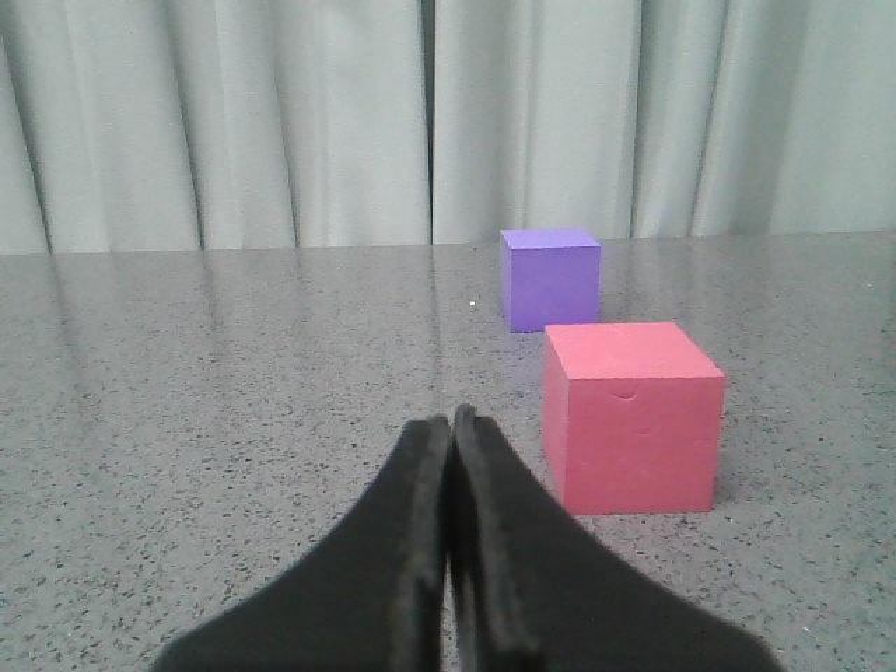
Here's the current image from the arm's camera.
need width of the pink-red cube located at (633, 391)
roughly 74 mm
depth of the purple cube located at (549, 265)
Its depth is about 455 mm.
